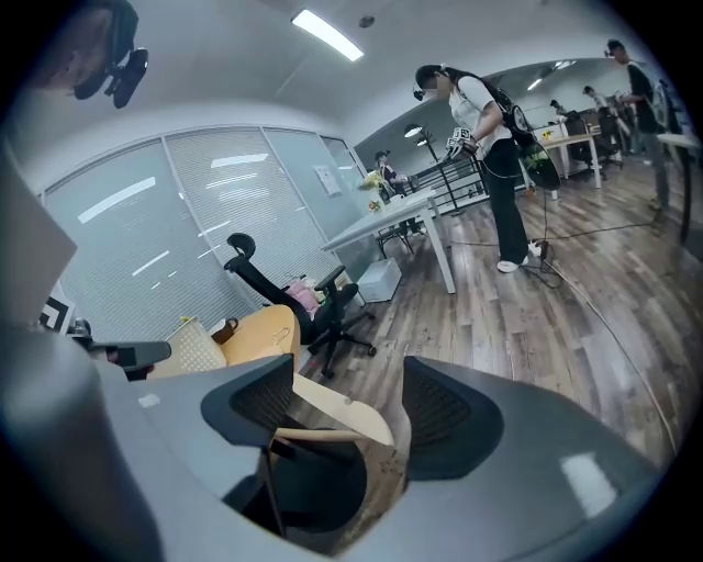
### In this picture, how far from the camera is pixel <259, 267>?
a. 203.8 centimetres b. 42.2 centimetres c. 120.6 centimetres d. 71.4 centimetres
c.

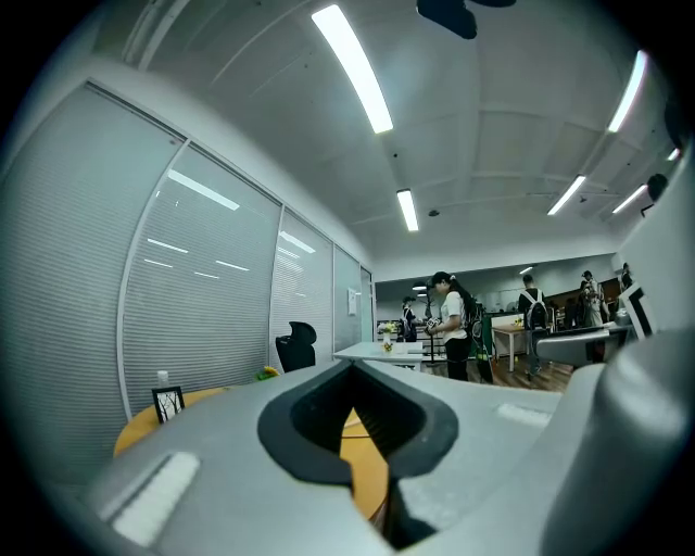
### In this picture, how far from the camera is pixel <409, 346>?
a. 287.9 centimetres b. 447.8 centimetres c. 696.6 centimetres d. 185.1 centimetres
d.

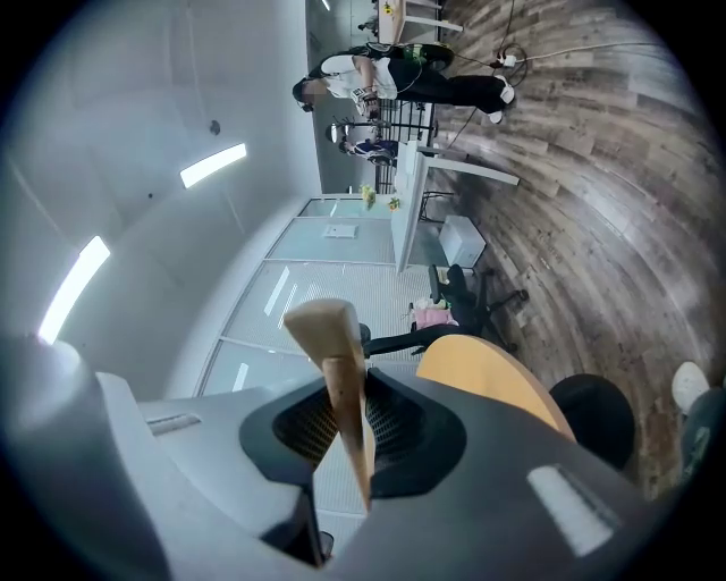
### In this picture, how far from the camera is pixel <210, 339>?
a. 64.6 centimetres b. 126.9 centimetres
b.

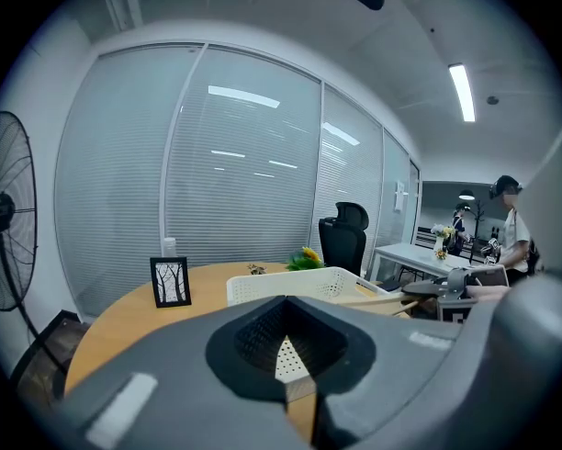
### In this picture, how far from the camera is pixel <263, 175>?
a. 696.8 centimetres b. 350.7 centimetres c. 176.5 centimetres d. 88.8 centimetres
d.

